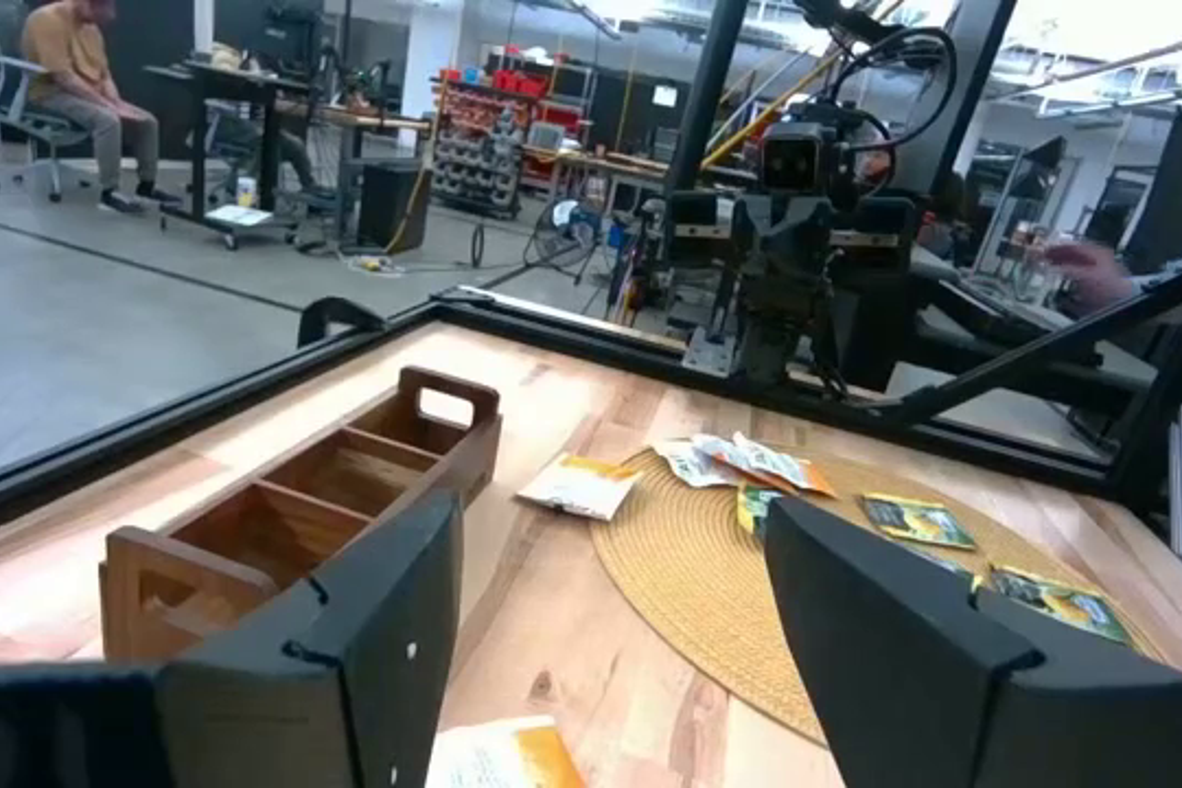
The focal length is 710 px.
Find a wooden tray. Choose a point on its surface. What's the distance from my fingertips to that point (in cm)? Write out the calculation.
Where the fingertips would meet: at (626, 524), depth ~ 11.0 cm
Wooden tray: at (270, 524), depth ~ 36.9 cm
Ahead = object depth - fingertip depth = 36.9 - 11.0 = 25.9 cm
Right of the fingertips ~ -16.2 cm
Down from the fingertips ~ 4.6 cm
Distance = sqrt(ahead**2 + right**2 + down**2) = sqrt(25.9**2 + (-16.2)**2 + 4.6**2) = 30.9 cm
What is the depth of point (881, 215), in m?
0.544
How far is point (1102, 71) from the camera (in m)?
3.757
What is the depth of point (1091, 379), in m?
0.838
